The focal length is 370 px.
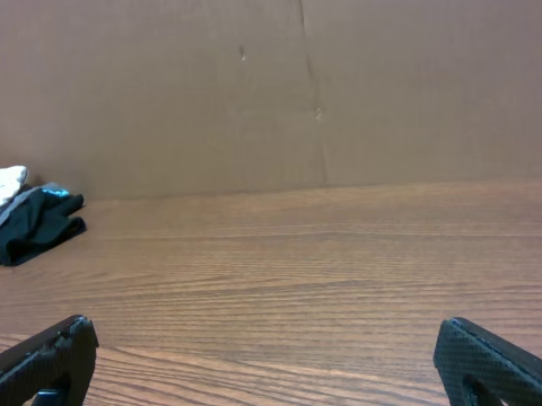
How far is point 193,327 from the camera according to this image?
38.1 centimetres

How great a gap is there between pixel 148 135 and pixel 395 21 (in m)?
0.455

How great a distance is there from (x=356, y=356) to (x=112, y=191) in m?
0.637

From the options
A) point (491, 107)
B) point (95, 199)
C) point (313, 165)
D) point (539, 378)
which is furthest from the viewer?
point (95, 199)

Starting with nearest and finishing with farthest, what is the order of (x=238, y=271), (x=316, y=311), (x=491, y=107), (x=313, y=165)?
(x=316, y=311)
(x=238, y=271)
(x=491, y=107)
(x=313, y=165)

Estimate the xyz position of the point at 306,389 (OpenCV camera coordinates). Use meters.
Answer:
(0.028, 0.150, 0.293)

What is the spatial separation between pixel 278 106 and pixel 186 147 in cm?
19.2

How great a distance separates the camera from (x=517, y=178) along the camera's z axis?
546 millimetres

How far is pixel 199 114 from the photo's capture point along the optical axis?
632 millimetres

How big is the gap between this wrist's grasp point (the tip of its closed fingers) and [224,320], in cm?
30.4

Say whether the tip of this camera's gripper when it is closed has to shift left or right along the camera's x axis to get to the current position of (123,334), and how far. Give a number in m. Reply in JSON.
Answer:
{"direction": "left", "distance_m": 0.156}

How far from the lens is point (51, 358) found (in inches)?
2.98

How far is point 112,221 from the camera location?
0.674m

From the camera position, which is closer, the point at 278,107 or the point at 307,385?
the point at 307,385

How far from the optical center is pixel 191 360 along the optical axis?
1.121 ft

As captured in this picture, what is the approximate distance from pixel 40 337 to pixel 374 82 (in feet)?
1.789

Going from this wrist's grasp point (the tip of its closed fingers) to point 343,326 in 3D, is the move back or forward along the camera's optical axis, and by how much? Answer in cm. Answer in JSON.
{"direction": "forward", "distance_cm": 25.2}

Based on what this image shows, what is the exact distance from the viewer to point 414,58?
51.0cm

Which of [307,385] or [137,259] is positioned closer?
[307,385]

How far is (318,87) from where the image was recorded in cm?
56.2

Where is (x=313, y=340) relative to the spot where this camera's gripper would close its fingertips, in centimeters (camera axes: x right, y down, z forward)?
(4.1, 9.2, 24.3)

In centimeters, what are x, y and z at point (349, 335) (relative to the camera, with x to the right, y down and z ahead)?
(7.2, 12.1, 33.6)

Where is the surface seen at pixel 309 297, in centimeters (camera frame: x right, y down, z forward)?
(4.1, 10.1, 39.2)

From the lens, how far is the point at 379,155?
0.590 metres

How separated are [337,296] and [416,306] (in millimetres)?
77

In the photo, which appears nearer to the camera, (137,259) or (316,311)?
(316,311)

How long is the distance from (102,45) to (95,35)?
0.018m
